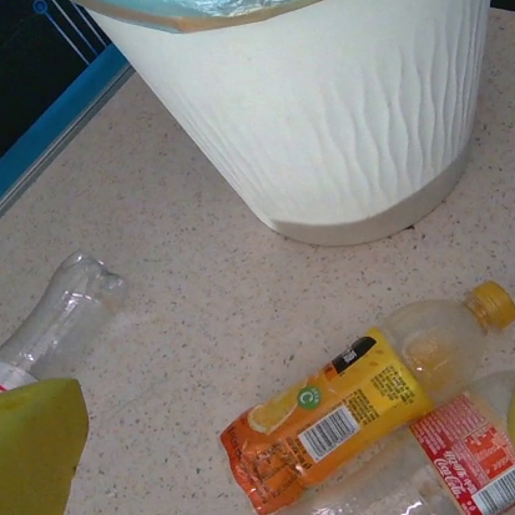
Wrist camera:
| the red-label bottle at 474,466 along-axis offset from the fingertips (m) | 0.102 |
| the orange-label bottle at 360,409 along-axis offset from the fingertips (m) | 0.141 |
| claw alignment to the orange-label bottle at 360,409 (m; count right and up as positive) | (+0.041, -0.156) |
| lateral and vertical TCP move to the red-label bottle at 474,466 (m; count right and up as positive) | (+0.095, -0.155) |
